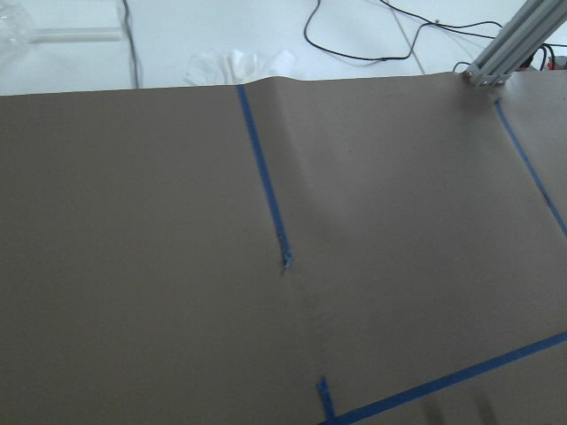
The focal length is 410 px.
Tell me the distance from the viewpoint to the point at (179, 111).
47.3 centimetres.
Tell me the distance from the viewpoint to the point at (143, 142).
44.3 centimetres.
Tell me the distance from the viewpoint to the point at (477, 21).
87.9 centimetres.
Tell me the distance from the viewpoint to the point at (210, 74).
61.4 centimetres.
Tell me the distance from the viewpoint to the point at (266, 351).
38.0 centimetres.
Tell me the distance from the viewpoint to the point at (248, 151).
47.3 centimetres.
